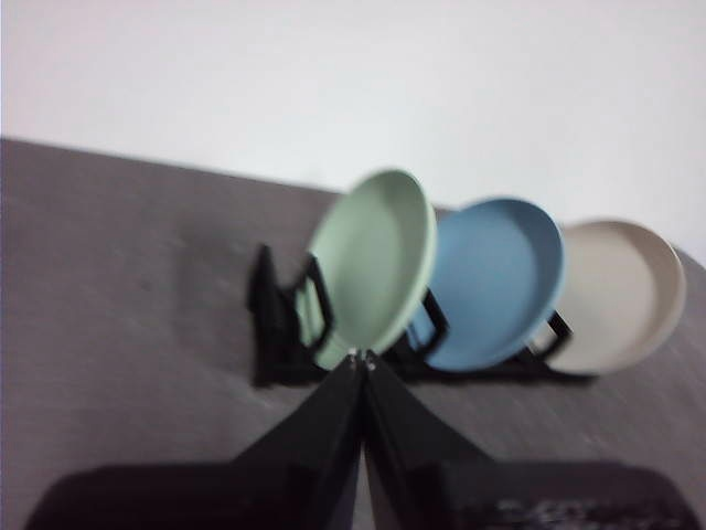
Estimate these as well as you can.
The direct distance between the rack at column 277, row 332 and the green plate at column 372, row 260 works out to 136 mm.
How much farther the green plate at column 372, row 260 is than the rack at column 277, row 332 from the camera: 91 mm.
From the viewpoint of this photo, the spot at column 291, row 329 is 495 mm away.
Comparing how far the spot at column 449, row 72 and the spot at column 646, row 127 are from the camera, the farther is the spot at column 646, row 127.
